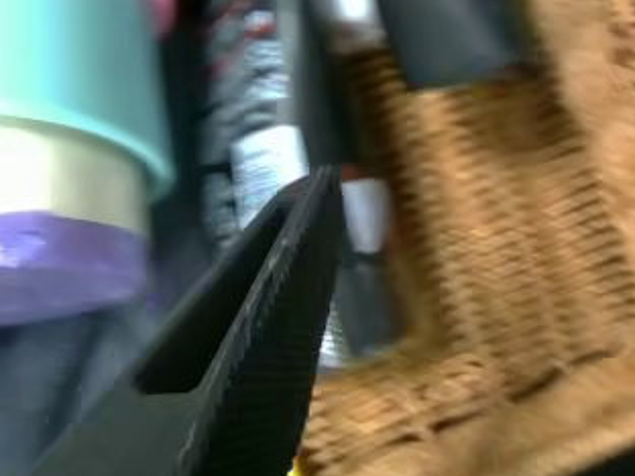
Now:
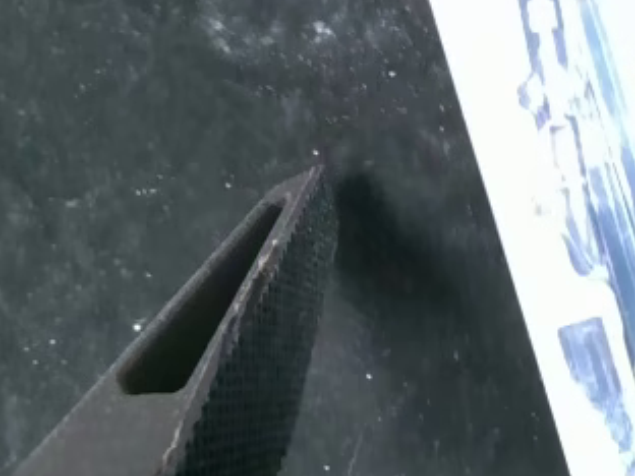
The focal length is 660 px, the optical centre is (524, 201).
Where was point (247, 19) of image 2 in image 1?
out of view
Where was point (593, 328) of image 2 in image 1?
out of view
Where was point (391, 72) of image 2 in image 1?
out of view
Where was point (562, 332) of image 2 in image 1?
out of view
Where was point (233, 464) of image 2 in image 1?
on the gripper
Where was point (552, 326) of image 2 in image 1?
out of view
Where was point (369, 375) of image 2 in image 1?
out of view
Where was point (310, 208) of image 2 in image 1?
on the gripper
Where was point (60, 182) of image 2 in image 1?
out of view
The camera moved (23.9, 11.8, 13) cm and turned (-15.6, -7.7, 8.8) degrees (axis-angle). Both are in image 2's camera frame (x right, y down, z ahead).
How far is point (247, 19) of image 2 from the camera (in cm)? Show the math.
Same point in image 1: out of view, so can't triangulate
Depth by eye ≈ 12.6 cm
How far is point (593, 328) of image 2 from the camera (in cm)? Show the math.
Same point in image 1: out of view, so can't triangulate
Depth by eye ≈ 12.5 cm
